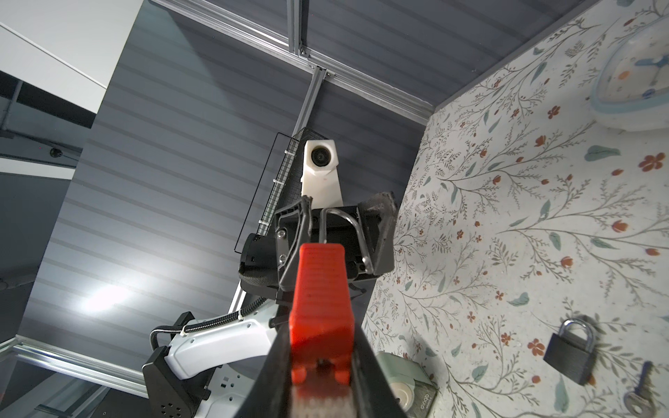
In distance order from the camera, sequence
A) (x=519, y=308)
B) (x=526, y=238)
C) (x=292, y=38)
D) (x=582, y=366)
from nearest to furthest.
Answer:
(x=582, y=366) → (x=519, y=308) → (x=526, y=238) → (x=292, y=38)

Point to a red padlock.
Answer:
[320,300]

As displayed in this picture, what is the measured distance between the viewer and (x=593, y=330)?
21.6 cm

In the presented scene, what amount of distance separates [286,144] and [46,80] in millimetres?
1860

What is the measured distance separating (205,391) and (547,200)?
0.552 m

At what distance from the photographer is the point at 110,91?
0.678 meters

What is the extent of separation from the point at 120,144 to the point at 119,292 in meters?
0.406

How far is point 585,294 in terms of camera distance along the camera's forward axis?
23.2 centimetres

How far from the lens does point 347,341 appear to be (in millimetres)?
67

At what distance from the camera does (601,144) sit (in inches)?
10.33

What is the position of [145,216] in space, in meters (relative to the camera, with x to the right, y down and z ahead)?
(-0.523, 0.034, 0.691)

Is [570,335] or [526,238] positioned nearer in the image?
[570,335]

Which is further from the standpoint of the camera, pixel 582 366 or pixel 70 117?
pixel 70 117

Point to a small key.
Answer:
[639,394]

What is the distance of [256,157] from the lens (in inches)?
28.60

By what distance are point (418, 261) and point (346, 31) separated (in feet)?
1.846

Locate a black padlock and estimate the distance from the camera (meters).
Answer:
[570, 355], 0.218 meters

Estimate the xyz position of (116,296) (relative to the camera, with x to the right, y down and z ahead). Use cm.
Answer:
(-60.1, 25.4, 68.3)

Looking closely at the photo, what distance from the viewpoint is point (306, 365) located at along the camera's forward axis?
0.068 meters

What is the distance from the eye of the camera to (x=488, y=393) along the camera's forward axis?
28.9 cm
